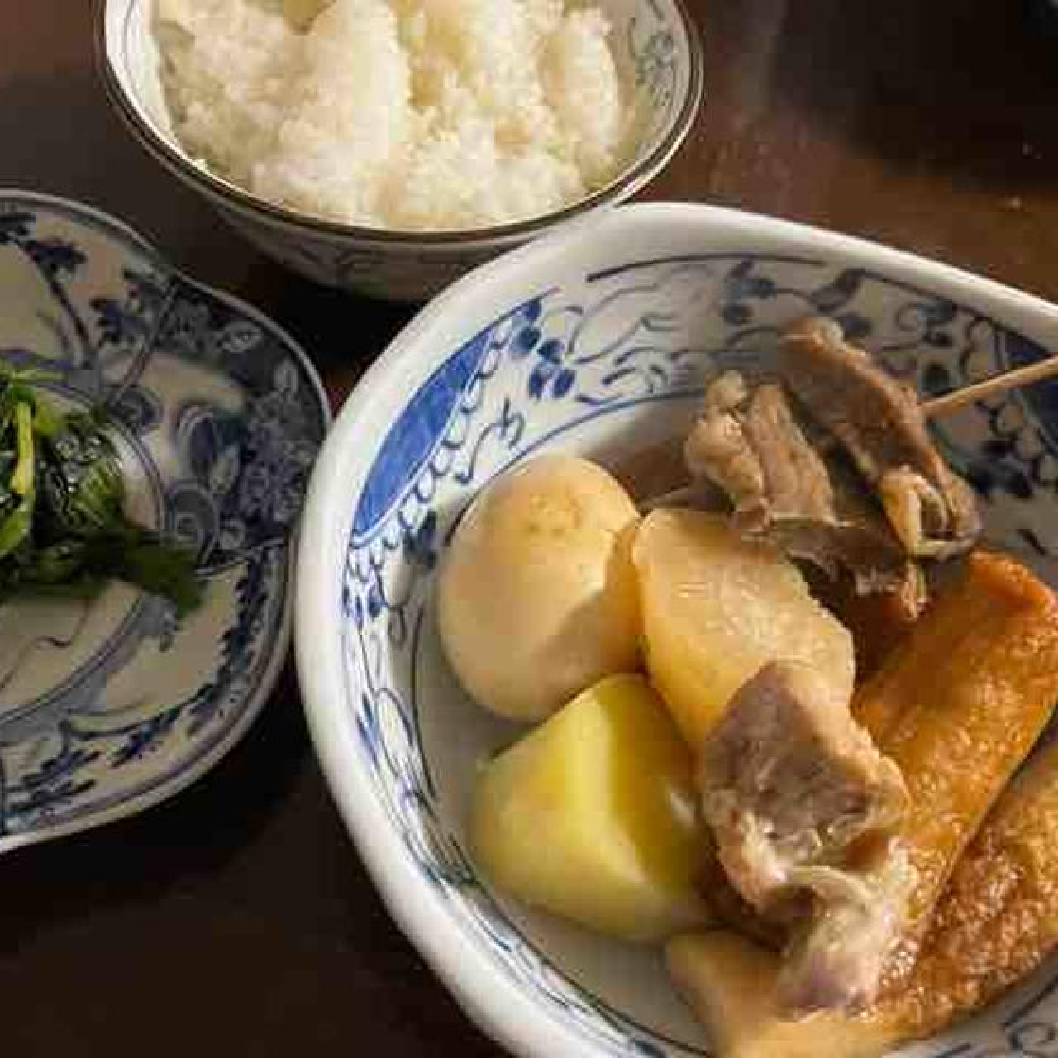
I need the length of the stewed meat with fat at (809,830).
[a] 66 millimeters
[b] 41 millimeters
Answer:
a
Can I get the width of the boiled potato at (597,817)?
[a] 170 millimeters
[b] 44 millimeters
[c] 87 millimeters
[d] 334 millimeters
Answer:
b
Looking at this photo, what's the depth of the stewed meat with fat at (809,830)?
[a] 523 millimeters
[b] 959 millimeters
[c] 286 millimeters
Answer:
a
